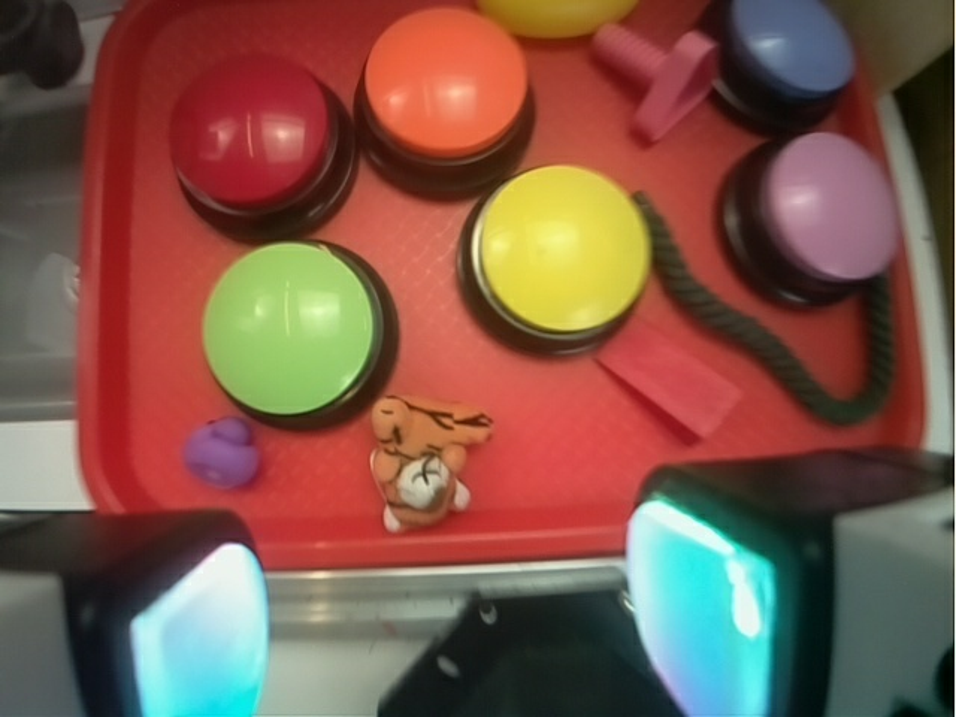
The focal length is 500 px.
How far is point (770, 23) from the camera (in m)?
0.226
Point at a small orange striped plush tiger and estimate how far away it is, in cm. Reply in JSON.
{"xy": [423, 433], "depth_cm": 19.9}
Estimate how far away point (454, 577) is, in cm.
21.3
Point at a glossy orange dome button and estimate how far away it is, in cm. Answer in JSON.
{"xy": [445, 73], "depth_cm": 21.0}
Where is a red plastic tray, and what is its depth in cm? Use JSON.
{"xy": [575, 447], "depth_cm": 22.5}
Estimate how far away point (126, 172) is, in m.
0.236
